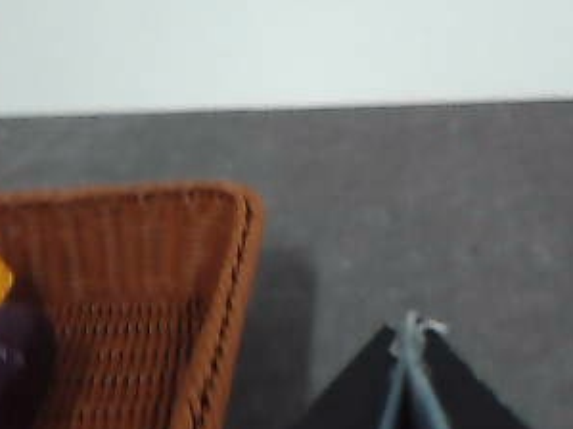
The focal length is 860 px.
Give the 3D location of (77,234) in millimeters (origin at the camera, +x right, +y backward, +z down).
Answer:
(-108, -478, 10)

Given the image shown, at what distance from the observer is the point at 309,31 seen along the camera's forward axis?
29.22 inches

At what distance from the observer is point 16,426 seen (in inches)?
14.43

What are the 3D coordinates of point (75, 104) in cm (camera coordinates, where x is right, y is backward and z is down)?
(-18.4, -80.0, -9.8)

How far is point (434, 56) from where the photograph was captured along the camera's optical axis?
2.433 ft

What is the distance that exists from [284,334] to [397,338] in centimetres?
33.7

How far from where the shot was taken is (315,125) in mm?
736

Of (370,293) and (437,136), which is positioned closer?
(370,293)

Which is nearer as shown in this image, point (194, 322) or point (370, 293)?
point (194, 322)

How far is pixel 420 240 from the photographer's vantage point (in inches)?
21.09

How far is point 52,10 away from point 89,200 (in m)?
0.34

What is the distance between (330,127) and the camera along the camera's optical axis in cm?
72.9

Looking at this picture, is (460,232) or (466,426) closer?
(466,426)

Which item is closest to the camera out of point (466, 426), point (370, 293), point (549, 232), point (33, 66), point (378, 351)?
point (466, 426)

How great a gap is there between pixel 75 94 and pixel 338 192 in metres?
0.30

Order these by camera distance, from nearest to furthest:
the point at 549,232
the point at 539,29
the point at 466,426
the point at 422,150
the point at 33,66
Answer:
the point at 466,426, the point at 549,232, the point at 422,150, the point at 539,29, the point at 33,66

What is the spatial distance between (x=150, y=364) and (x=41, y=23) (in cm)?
43.5

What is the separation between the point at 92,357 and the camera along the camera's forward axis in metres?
0.43

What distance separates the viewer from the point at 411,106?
0.76m

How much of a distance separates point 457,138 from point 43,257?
34.3 cm

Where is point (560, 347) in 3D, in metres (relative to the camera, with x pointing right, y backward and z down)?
(0.137, -0.423, 0.067)

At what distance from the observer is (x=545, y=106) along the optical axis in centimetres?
73.6

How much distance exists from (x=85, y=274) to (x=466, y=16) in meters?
0.41
